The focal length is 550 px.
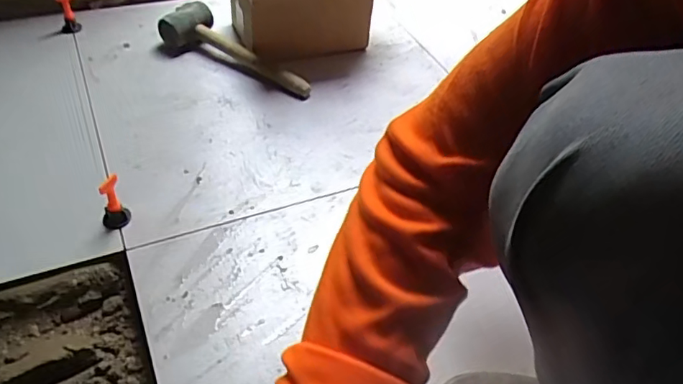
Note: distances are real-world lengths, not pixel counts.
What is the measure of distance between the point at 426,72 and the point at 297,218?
423mm

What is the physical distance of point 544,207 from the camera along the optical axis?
0.20 m

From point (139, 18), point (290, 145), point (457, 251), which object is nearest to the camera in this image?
point (457, 251)

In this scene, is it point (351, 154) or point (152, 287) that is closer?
point (152, 287)

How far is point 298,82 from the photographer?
0.90m

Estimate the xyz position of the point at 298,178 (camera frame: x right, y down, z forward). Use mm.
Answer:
(-61, -19, 773)

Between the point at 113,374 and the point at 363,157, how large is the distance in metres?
0.44

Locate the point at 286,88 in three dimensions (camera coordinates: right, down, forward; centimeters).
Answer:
(-9.0, -16.8, 89.1)

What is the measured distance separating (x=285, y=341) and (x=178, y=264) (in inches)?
6.45

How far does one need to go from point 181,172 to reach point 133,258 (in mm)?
166

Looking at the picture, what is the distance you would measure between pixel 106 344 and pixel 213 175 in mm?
260

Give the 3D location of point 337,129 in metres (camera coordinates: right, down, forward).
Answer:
(-0.006, -0.097, 0.845)

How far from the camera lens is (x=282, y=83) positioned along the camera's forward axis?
2.938 feet

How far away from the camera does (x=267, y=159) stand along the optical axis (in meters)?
0.80

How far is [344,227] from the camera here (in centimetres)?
34.5

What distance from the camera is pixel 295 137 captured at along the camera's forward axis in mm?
828

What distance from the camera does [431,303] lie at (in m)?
0.30

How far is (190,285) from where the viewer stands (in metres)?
0.64

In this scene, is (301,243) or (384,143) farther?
(301,243)

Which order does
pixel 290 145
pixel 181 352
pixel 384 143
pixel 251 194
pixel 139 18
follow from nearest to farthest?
pixel 384 143
pixel 181 352
pixel 251 194
pixel 290 145
pixel 139 18

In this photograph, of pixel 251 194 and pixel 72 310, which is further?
pixel 251 194

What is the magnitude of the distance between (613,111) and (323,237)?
52.5 cm

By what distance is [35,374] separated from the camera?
1.814 feet
